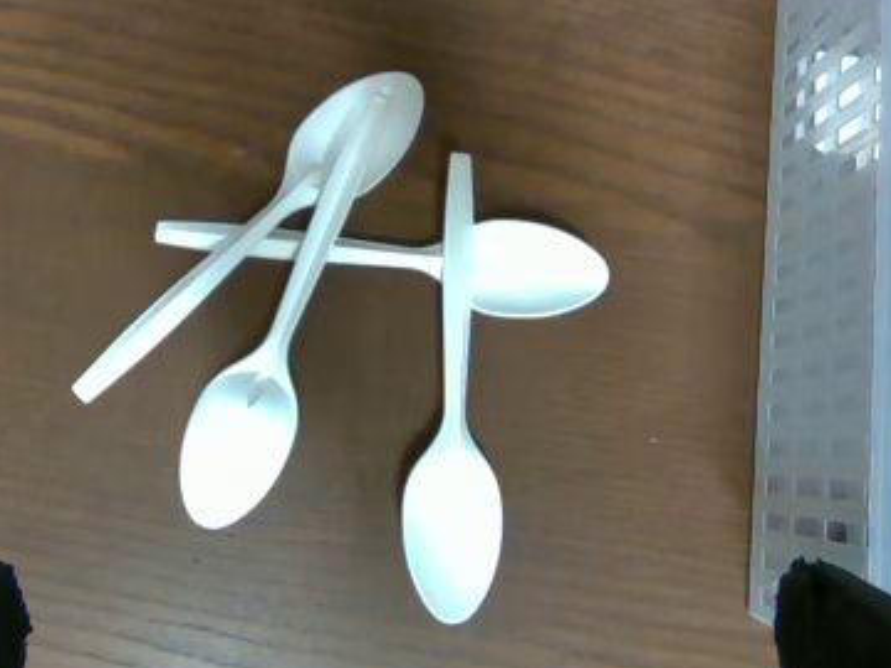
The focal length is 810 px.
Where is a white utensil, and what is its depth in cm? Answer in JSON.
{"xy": [345, 117], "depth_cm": 30.1}
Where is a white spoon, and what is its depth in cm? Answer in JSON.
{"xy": [449, 493], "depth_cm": 28.5}
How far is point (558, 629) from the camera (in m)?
0.293
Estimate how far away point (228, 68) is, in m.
0.314
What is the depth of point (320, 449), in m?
0.294
